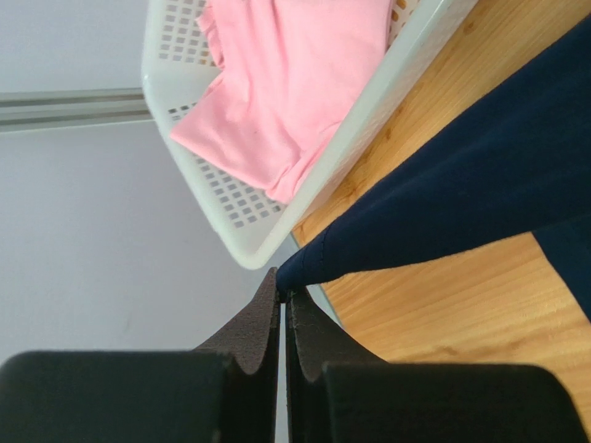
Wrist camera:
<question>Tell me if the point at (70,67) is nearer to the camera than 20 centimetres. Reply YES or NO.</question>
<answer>NO</answer>
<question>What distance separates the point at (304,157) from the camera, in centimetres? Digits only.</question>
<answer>36.8</answer>
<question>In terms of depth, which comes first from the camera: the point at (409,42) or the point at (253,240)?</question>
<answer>point at (409,42)</answer>
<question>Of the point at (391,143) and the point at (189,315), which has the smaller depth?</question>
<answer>point at (391,143)</answer>
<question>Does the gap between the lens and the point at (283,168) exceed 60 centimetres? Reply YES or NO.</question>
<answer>NO</answer>
